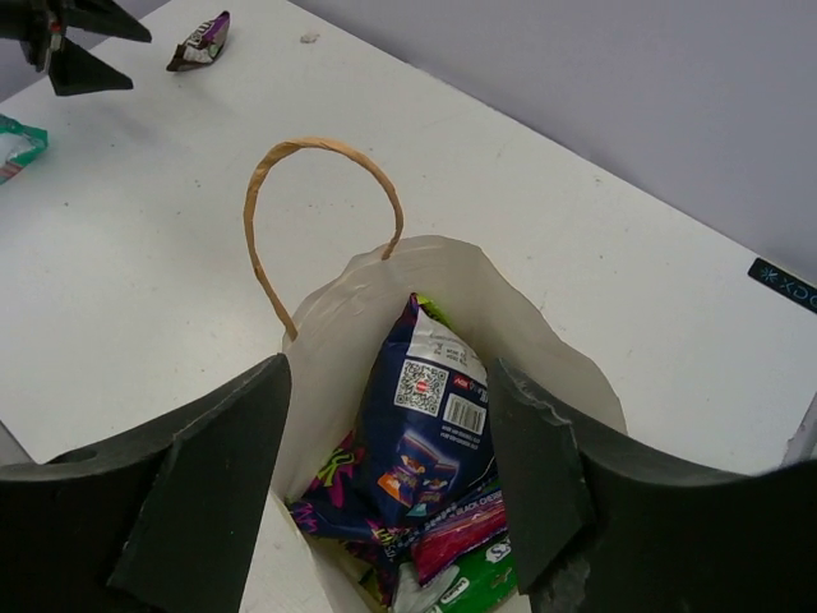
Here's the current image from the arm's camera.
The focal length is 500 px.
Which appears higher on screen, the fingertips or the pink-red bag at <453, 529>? the fingertips
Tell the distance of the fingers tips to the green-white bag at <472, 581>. 26.1 cm
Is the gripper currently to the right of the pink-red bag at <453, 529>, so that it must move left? no
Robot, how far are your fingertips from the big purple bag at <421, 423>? 18.9 cm
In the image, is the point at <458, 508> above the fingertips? no
